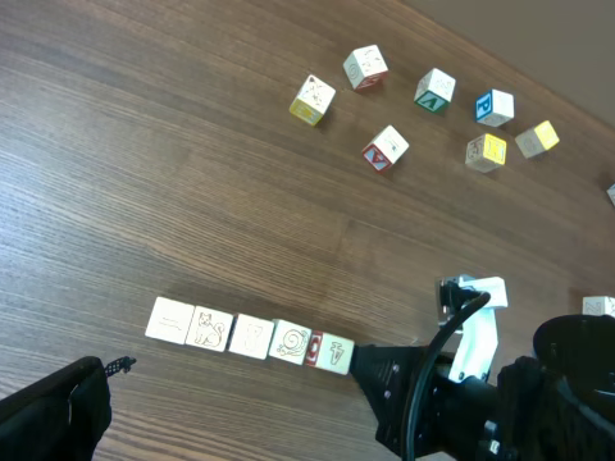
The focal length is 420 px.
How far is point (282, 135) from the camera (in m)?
0.405
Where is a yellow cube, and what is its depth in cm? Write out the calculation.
Location: (486, 147)
Edge pixels: (467, 147), (505, 159)
Apparent size = √((505 - 467)² + (159 - 147)²) = 40 px
Actual size ≈ 4.2 cm
Distance from the camera = focal length · actual size / apparent size = 420 · 4.2 / 40 = 44.1 cm
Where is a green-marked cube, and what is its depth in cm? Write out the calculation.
Location: (434, 88)
Edge pixels: (427, 107), (444, 73)
Apparent size = √((444 - 427)² + (107 - 73)²) = 38 px
Actual size ≈ 3.9 cm
Distance from the camera = focal length · actual size / apparent size = 420 · 3.9 / 38 = 43.1 cm
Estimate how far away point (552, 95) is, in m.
0.549
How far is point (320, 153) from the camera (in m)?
0.416
